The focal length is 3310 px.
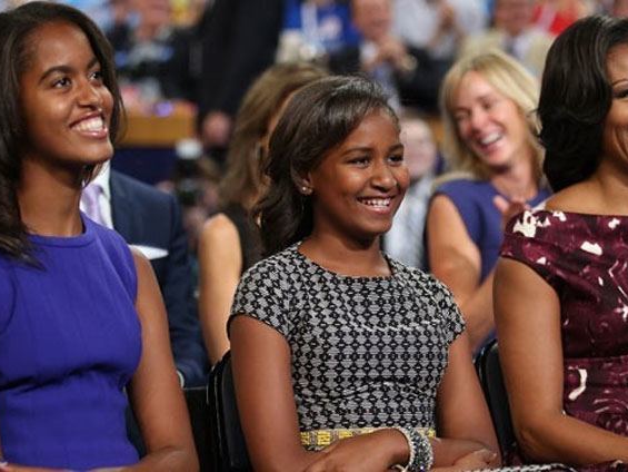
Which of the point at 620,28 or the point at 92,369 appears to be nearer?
the point at 92,369

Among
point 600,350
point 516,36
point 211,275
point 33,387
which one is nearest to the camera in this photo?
point 33,387

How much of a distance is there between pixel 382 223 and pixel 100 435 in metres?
1.10

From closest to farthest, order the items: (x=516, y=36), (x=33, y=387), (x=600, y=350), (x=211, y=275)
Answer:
(x=33, y=387), (x=600, y=350), (x=211, y=275), (x=516, y=36)

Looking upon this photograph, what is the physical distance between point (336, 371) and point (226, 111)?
416 inches

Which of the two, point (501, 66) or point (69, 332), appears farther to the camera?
point (501, 66)

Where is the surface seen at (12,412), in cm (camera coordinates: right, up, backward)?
(-55, -32, -606)

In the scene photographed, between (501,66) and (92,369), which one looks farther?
(501,66)

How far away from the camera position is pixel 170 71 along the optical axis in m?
18.3

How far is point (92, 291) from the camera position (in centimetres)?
631

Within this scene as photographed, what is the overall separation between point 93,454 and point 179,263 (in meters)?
2.97

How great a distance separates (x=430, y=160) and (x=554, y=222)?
25.6ft

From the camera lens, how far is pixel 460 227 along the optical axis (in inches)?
376

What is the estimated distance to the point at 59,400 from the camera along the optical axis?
20.0ft

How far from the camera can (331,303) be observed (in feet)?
22.6

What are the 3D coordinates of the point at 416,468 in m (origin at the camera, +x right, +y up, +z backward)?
(0.20, -0.46, -6.61)

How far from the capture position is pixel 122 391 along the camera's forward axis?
6.54 metres

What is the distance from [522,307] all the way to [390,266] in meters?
0.32

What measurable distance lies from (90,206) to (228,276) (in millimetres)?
582

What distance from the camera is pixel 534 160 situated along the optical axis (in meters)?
9.91

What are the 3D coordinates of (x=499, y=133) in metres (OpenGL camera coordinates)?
(0.55, 0.30, -9.80)

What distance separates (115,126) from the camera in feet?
21.7

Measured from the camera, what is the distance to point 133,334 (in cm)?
641
